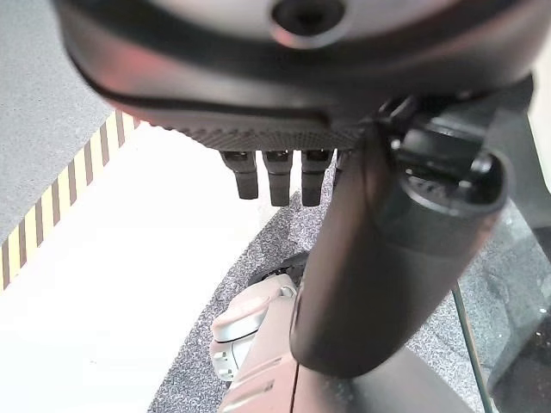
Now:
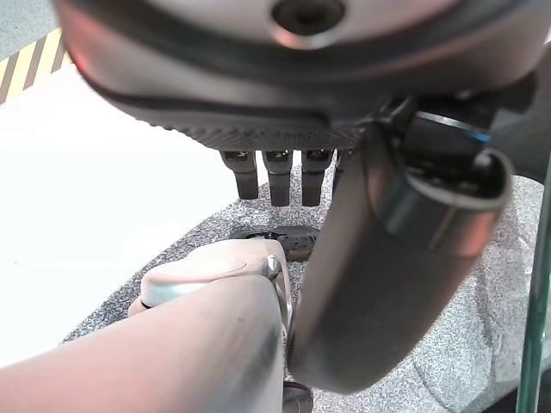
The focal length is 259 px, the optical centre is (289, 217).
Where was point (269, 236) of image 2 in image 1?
[279, 271]
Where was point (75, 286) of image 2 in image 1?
[144, 364]
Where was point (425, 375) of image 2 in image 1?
[450, 341]
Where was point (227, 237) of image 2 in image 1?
[247, 283]
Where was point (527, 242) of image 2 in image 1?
hidden
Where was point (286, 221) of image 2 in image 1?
[288, 254]
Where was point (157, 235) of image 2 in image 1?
[193, 301]
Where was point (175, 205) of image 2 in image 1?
[198, 273]
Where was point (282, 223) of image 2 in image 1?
[286, 257]
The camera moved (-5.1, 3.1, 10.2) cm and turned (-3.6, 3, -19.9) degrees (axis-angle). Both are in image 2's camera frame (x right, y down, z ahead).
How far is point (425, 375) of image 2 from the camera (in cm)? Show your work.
Same point in image 1: (450, 341)
Lens distortion: small
Corrected for the turn = (450, 341) rotated by (3.6, -3, 19.9) degrees = (382, 361)
Shift in x = 382 - 425 = -43 px
Pixels from centre = 382 - 289 = 93 px
Depth = (focal length * move right - pixels from centre * move ahead) / shift = (259 * (-5.1) - 93 * 10.2) / (-43) = (-1320.9 - 948.6) / (-43) = -2269.5 / (-43) = 52.8 cm
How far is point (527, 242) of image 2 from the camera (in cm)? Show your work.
Same point in image 1: hidden, so can't triangulate
Depth by eye ≈ 56.7 cm
